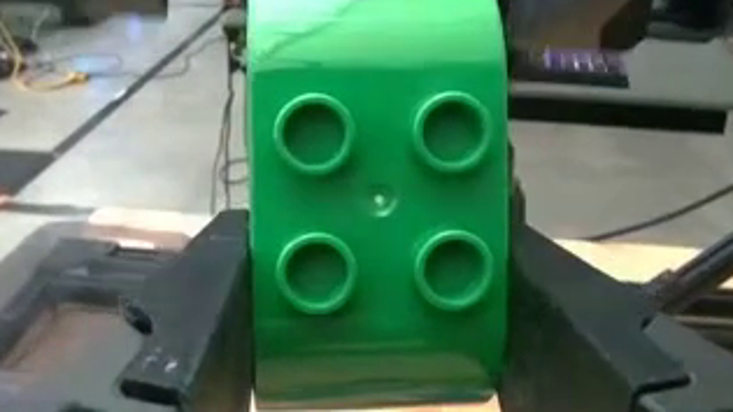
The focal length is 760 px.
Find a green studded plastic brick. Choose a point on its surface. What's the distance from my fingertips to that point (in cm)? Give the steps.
Where the fingertips would meet: at (369, 258), depth ~ 11.0 cm
Green studded plastic brick: at (378, 168), depth ~ 9.1 cm
Forward = object depth - fingertip depth = 9.1 - 11.0 = -1.9 cm
Right of the fingertips ~ -0.1 cm
Down from the fingertips ~ -1.4 cm
Total distance = sqrt(forward**2 + right**2 + down**2) = sqrt((-1.9)**2 + (-0.1)**2 + (-1.4)**2) = 2.4 cm
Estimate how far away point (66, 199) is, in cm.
285.1
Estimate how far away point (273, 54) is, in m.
0.091
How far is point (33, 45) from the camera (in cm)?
484.3
